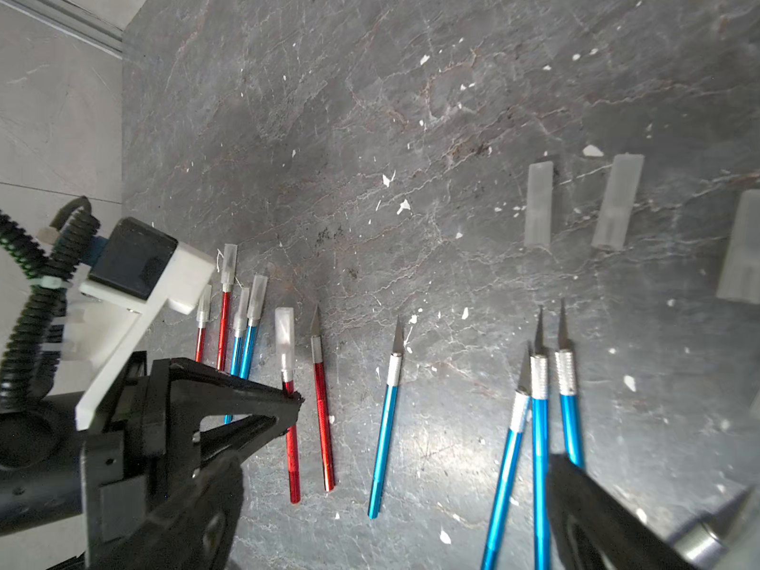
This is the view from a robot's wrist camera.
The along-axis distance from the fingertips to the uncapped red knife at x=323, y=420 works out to 12.3 centimeters.
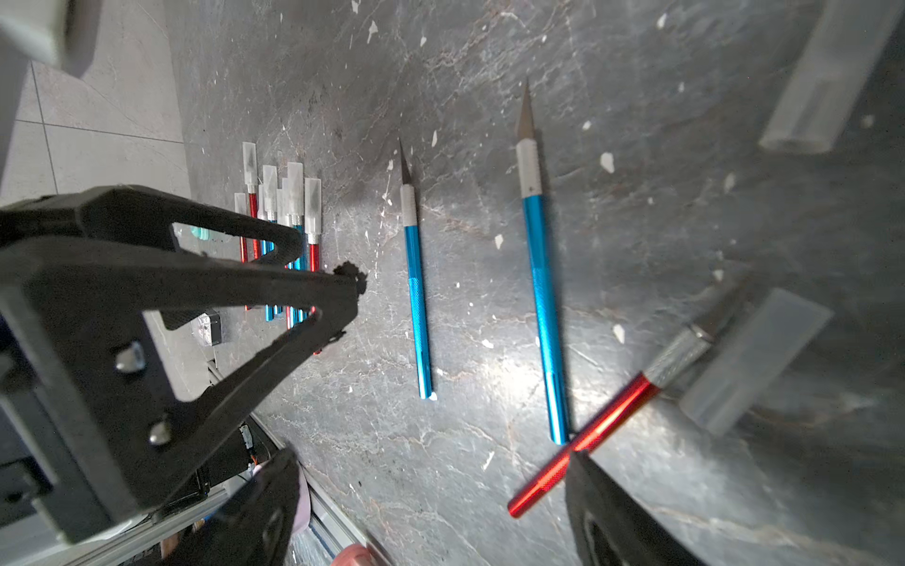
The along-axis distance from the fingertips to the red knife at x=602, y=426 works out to 2.2 centimeters.
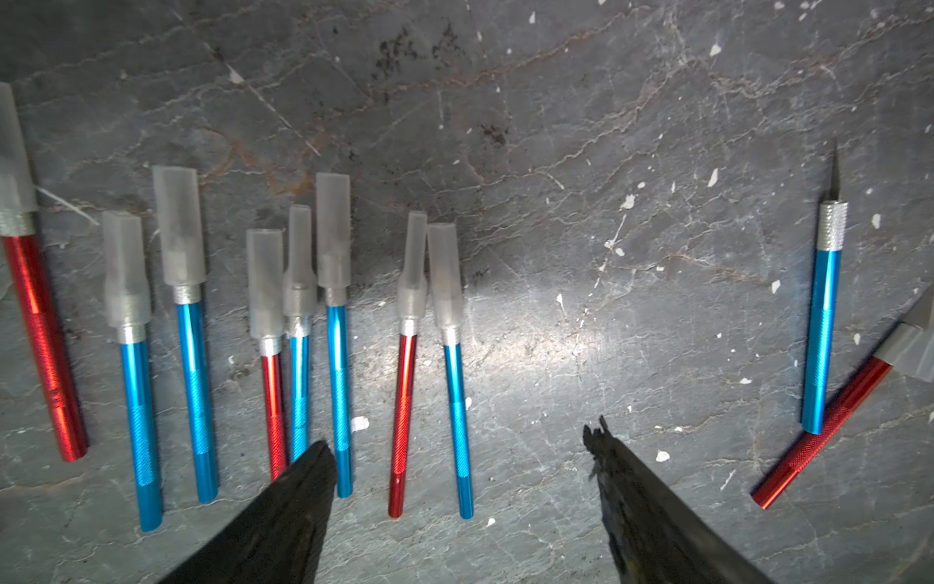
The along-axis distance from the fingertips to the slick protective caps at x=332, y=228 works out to 5.6 centimeters.
